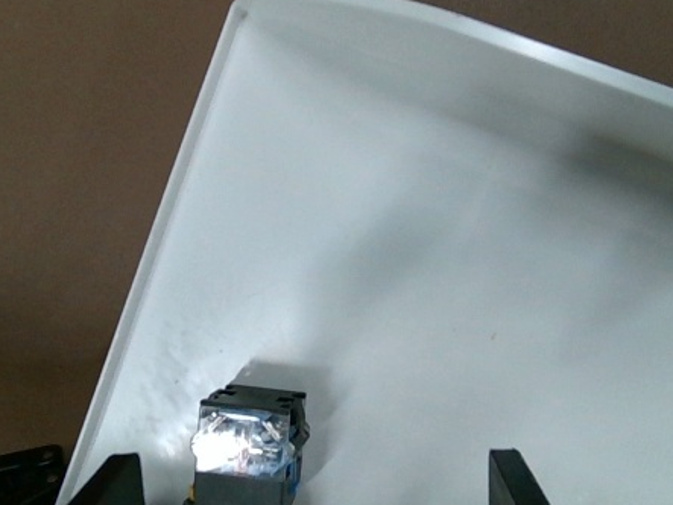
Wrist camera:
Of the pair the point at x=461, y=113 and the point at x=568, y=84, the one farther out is the point at x=461, y=113.
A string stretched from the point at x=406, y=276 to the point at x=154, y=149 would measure 0.139 metres.
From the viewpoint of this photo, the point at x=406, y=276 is 0.277 metres away.
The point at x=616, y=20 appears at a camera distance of 0.261 metres.
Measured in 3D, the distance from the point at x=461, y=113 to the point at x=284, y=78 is 0.083 metres.
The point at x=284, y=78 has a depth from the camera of 0.274 metres.
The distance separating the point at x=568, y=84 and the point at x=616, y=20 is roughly 0.093 metres.
